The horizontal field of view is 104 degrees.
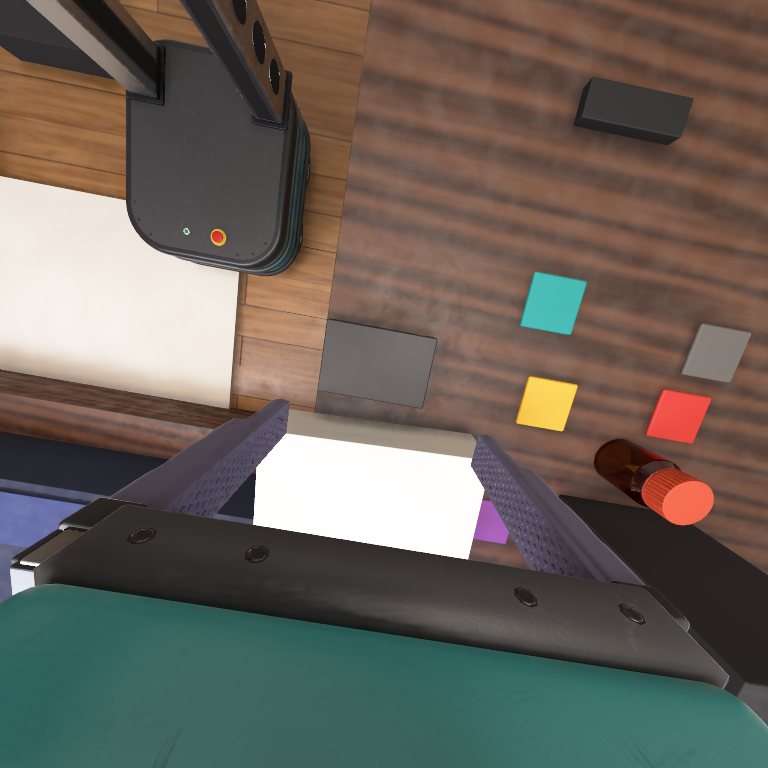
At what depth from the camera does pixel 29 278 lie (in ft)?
3.898

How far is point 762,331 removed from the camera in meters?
0.514

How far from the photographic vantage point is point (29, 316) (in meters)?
1.220

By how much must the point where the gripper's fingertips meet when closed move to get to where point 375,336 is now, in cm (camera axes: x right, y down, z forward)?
(-1.2, -11.0, 27.5)

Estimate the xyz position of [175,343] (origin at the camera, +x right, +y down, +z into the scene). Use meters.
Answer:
(-0.861, -0.167, 1.239)

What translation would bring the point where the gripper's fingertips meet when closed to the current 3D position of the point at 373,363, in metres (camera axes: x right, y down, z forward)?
(-0.016, -0.067, 0.285)

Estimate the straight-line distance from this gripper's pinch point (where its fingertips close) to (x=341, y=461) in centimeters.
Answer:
26.7

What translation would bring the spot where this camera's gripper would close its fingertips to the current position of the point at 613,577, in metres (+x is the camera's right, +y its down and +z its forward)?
(0.071, 0.025, -0.115)

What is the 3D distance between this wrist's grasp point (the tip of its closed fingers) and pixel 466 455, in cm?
29.2

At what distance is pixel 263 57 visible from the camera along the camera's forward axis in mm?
693

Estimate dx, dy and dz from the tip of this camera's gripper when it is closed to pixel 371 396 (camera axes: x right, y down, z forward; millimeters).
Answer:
(-20, -13, 296)

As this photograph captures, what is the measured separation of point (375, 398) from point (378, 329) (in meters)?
0.114

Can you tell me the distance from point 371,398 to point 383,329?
4.55 inches

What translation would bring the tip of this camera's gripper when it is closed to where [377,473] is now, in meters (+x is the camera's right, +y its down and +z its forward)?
(-0.009, 0.102, 0.250)

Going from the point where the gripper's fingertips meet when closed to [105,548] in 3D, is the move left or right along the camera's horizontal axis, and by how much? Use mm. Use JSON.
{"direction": "left", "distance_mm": 53}

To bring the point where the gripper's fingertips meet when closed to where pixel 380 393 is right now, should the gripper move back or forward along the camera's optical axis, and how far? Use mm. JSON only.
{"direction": "forward", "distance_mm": 295}

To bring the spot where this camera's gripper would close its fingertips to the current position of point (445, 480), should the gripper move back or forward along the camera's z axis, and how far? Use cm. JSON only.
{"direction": "forward", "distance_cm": 25.1}

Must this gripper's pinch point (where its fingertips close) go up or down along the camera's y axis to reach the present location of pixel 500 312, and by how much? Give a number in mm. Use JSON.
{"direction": "up", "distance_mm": 156}

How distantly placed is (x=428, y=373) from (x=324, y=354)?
0.566 ft

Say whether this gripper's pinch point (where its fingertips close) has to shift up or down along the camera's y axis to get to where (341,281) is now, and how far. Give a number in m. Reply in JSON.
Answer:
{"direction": "up", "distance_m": 0.205}
